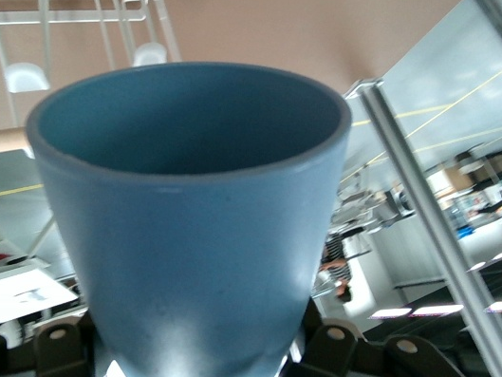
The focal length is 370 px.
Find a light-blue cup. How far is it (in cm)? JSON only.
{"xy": [192, 206], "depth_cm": 6.7}
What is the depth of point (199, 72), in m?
0.12
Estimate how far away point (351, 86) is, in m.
0.75
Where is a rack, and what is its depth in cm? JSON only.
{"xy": [67, 7], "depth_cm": 35.9}
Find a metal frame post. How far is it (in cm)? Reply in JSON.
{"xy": [418, 197], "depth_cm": 76.0}
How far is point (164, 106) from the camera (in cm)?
12.3
